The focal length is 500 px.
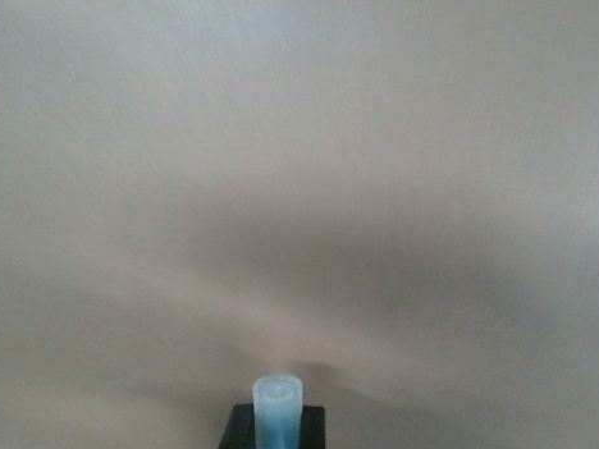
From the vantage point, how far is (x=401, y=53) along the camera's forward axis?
169 mm

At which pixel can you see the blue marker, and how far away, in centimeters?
(278,429), 14.2 centimeters

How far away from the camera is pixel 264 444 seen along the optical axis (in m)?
0.144

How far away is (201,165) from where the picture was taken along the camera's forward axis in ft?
0.582

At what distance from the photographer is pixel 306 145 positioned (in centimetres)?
17.4

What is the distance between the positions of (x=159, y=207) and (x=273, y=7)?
3.11 inches

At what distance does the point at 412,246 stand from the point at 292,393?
6.8 cm

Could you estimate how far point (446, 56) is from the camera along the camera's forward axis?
0.551ft

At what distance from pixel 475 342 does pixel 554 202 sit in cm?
5.8

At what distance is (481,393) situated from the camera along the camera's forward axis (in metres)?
0.183

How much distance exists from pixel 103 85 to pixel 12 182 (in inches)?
1.94

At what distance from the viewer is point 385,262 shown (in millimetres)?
178

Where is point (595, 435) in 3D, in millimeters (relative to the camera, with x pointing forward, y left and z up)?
(182, -115, -82)

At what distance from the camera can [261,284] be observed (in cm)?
18.2

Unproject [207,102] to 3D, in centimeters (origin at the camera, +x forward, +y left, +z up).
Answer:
(17.4, 3.1, 4.2)
